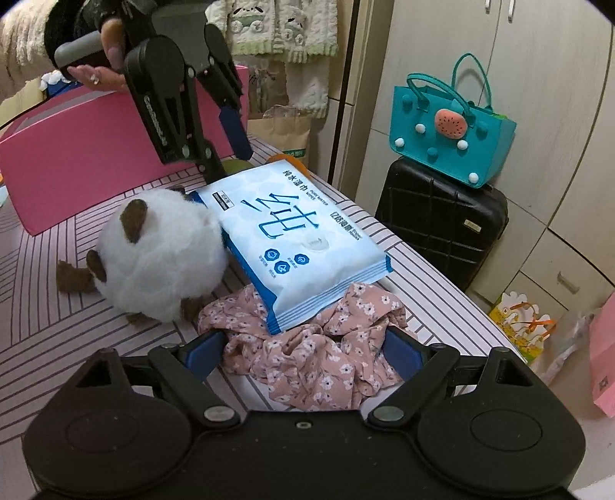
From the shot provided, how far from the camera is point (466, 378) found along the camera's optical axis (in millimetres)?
76

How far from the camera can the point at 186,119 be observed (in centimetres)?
15.6

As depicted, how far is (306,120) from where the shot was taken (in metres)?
1.101

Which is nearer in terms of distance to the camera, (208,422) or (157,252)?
(208,422)

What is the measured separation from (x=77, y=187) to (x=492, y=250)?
104.5 cm

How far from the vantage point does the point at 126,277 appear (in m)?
0.121

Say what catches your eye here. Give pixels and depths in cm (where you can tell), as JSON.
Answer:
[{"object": "green soft ball", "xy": [234, 165]}, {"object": "pink open box", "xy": [77, 153], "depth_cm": 18.8}, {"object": "pink floral cloth", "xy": [318, 346], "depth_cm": 12.6}]

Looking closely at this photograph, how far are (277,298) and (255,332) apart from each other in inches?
0.80

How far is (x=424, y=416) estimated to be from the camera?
5.1 centimetres

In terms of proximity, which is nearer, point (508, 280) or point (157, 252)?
point (157, 252)

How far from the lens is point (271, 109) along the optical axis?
1.105 metres

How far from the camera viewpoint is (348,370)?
0.121m

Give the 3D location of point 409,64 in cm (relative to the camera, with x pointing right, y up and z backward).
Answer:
(33.9, 64.5, -69.5)

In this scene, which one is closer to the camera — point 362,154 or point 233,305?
point 233,305

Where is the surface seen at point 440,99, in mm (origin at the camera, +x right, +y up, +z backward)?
(335, 409, -551)

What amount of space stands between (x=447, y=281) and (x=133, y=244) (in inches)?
8.53

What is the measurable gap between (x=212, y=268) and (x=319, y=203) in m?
0.079

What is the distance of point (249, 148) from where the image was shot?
0.820ft
